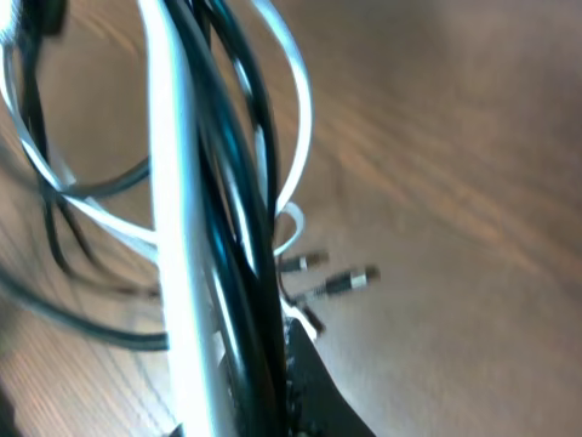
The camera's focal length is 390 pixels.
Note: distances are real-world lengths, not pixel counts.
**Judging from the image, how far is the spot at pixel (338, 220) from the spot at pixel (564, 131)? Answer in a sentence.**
The distance is about 17.0 cm.

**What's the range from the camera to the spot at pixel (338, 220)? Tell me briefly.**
Approximately 32.3 cm.

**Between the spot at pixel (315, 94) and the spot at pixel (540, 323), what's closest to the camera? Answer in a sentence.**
The nearer one is the spot at pixel (540, 323).

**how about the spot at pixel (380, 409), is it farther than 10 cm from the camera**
yes

